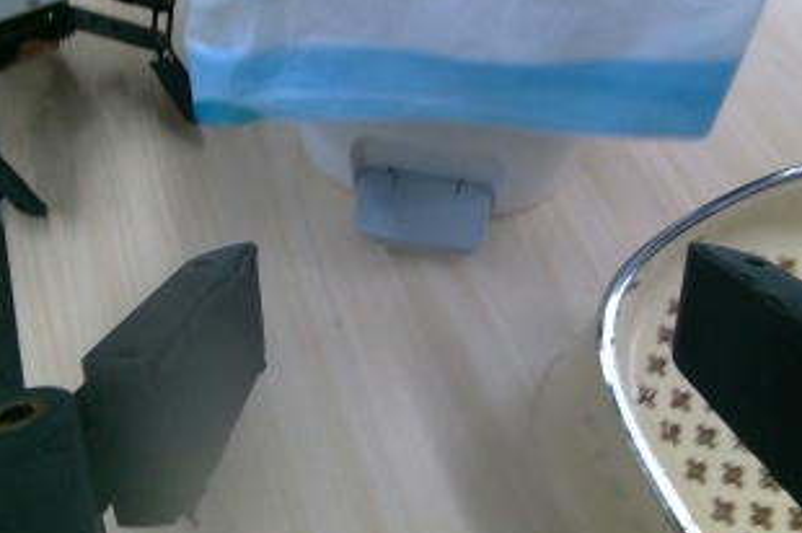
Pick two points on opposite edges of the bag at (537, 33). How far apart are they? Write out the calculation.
True size ≈ 14.0 cm
Endpoints: (187, 33), (751, 33)
Size in the image = 751 - 187 = 564 px
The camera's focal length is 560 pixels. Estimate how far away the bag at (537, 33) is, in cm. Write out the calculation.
Depth = focal length * true size / size in the image = 560 * 14.0 / 564 = 13.9 cm
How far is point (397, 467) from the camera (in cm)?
26.2
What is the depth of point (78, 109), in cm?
33.9
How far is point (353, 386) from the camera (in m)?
0.276
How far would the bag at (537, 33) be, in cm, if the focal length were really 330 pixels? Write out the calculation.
Depth = focal length * true size / size in the image = 330 * 14.0 / 564 = 8.2 cm
